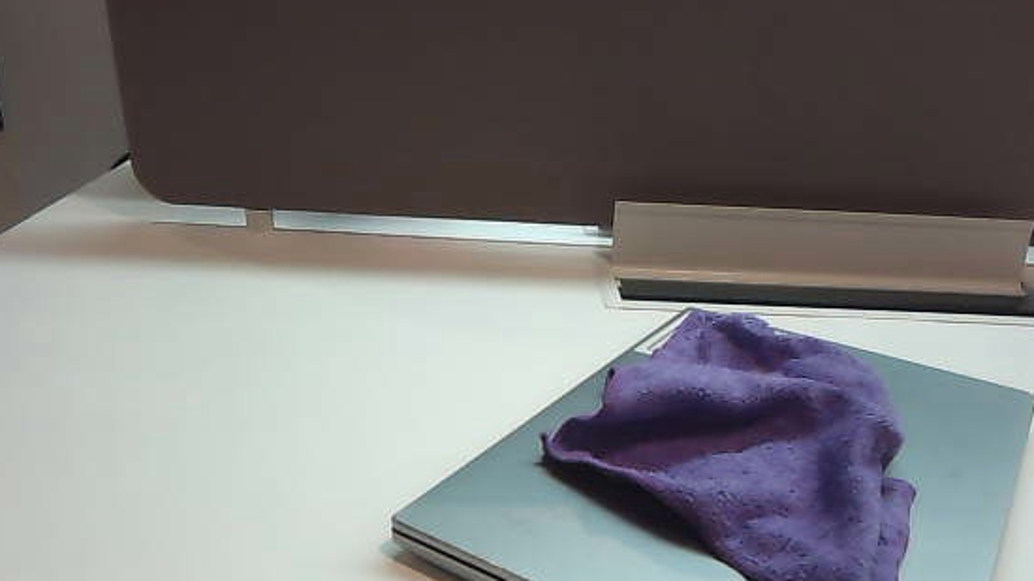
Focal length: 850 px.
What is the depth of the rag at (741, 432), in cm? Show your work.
True size ≈ 14.7 cm
Edge pixels: (626, 364), (909, 532)
Size in pixels = √((909 - 626)² + (532 - 364)²) = 329 px
Distance = focal length · true size / size in pixels = 850 · 14.7 / 329 = 38.0 cm
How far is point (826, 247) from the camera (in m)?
0.786
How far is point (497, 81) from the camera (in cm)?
73.3
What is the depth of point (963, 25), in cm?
71.7
